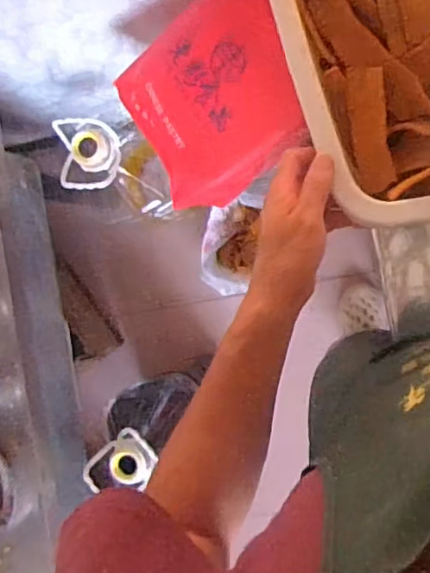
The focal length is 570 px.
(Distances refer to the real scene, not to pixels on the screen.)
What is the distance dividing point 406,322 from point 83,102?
2.990 ft

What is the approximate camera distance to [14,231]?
3.566 ft

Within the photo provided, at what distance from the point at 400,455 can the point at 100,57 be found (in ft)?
3.193

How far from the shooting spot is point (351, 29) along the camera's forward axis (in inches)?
18.23

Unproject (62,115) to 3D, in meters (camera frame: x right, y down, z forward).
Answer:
(-0.327, -0.378, 1.285)

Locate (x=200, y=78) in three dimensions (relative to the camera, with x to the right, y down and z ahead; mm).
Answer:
(-18, -309, 841)

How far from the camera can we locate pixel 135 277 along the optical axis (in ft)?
5.070

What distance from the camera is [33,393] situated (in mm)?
1090

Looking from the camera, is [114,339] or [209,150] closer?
[209,150]

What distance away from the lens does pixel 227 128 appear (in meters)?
0.855

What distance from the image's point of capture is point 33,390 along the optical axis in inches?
42.90

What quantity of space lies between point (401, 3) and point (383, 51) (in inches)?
1.52

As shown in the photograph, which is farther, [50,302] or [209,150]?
[50,302]

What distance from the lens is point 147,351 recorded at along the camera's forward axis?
5.251ft

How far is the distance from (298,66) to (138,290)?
1.143 metres

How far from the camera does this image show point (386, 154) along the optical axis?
1.522 ft

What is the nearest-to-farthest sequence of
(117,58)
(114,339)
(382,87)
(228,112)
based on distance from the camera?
(382,87)
(228,112)
(117,58)
(114,339)

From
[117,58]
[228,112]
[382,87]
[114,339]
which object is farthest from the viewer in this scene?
[114,339]

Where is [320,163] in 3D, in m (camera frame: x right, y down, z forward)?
(0.087, -0.101, 0.455)

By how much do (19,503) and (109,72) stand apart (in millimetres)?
817

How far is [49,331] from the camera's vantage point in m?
1.151

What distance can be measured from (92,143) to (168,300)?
566 millimetres
